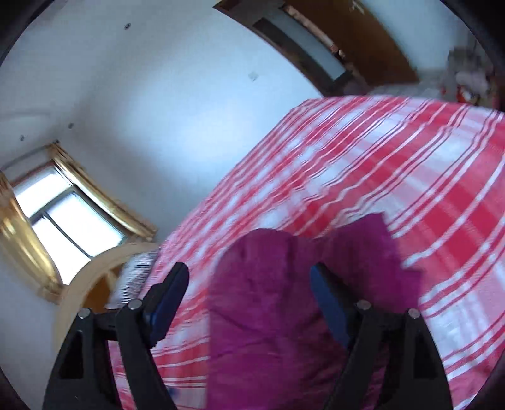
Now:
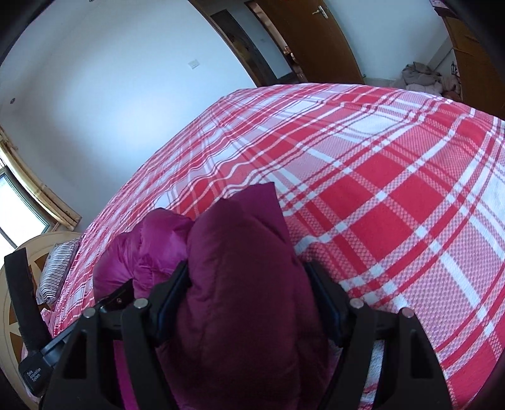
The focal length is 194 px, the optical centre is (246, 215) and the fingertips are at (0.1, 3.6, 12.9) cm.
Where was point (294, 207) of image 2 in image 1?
[405, 230]
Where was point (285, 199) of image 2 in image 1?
[397, 223]
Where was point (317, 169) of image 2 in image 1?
[416, 196]
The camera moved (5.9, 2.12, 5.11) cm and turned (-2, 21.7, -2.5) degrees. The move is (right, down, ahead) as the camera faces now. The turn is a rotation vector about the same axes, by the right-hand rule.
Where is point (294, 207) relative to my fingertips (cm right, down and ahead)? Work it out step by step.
Same point in image 1: (405, 230)
Lens distortion: too large to triangulate
Depth by eye ≈ 15.3 cm
Right of the camera = (x - centre x) * depth / focal length = (294 - 246) * 15.3 / 194 = 3.8 cm
Down from the camera = (y - centre y) * depth / focal length = (207 - 215) * 15.3 / 194 = -0.6 cm
Offset = (right, down, depth) - fingertips = (3.8, -0.6, 15.3) - (0.1, 3.6, 12.9) = (3.7, -4.2, 2.4) cm
Between the fingers? no
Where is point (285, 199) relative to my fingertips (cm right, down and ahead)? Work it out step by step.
Same point in image 1: (397, 223)
Lens distortion: too large to triangulate
Depth by eye ≈ 16.5 cm
Right of the camera = (x - centre x) * depth / focal length = (285 - 246) * 16.5 / 194 = 3.3 cm
Down from the camera = (y - centre y) * depth / focal length = (199 - 215) * 16.5 / 194 = -1.4 cm
Offset = (right, down, depth) - fingertips = (3.3, -1.4, 16.5) - (0.1, 3.6, 12.9) = (3.2, -5.0, 3.6) cm
Between the fingers? no
